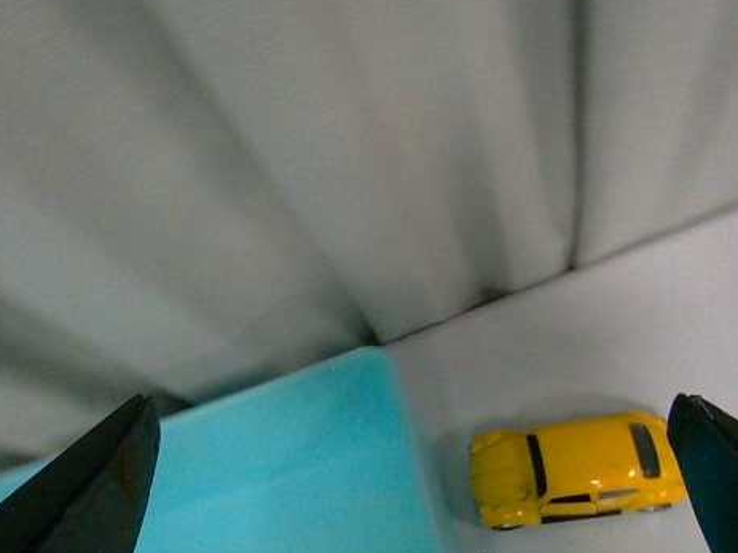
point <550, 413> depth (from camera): 14 inches.
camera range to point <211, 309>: 12 inches.
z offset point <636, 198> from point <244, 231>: 2 inches.
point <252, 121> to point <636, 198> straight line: 8 inches.
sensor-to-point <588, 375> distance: 14 inches.
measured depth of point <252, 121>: 8 inches.
